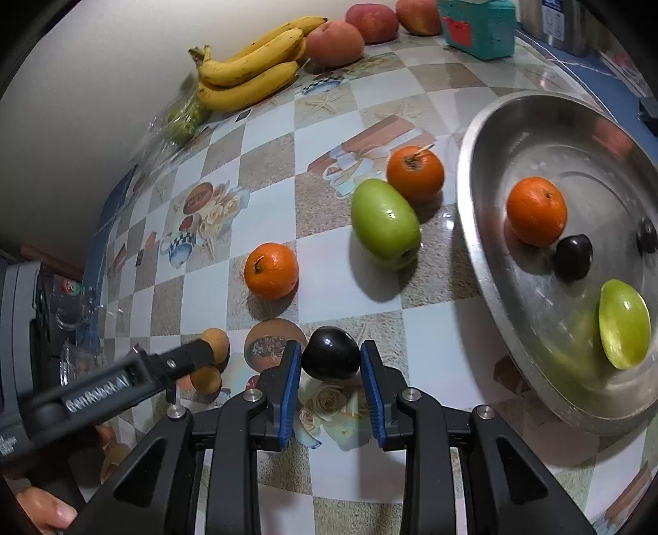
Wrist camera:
the spot at pixel (201, 352) minus the steel bowl at (485, 263) depth (m): 0.047
shallower of the brown fruits at (216, 343) and the spot at pixel (462, 309): spot at pixel (462, 309)
the green fruit at (384, 224) distance from viewpoint (m): 0.120
the spot at pixel (218, 93) depth from viewpoint (m): 0.258
the spot at pixel (534, 205) depth from viewpoint (m): 0.092
deeper of the spot at pixel (130, 342) and the spot at pixel (191, 356): spot at pixel (130, 342)
